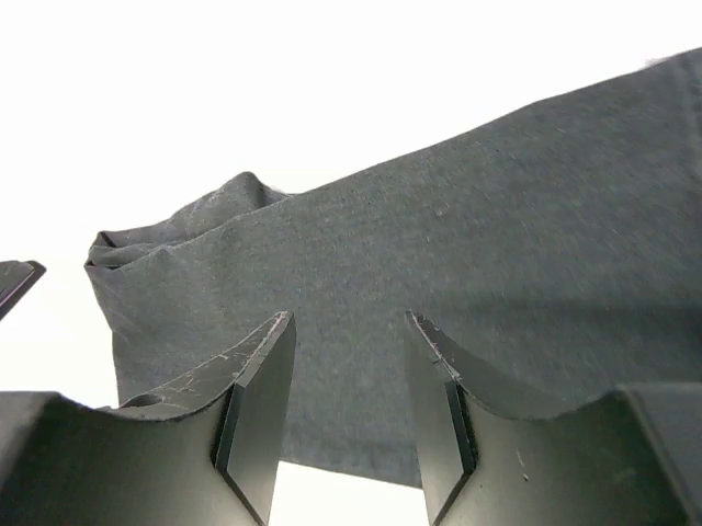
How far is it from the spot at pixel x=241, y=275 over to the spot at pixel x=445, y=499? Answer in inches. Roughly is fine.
9 inches
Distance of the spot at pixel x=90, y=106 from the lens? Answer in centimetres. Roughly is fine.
40 centimetres
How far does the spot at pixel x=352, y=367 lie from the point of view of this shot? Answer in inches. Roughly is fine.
10 inches
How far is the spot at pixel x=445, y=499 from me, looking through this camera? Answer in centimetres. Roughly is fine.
9 centimetres
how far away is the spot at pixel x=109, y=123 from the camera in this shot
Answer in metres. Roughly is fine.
0.39 metres
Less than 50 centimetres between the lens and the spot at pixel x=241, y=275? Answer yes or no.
yes
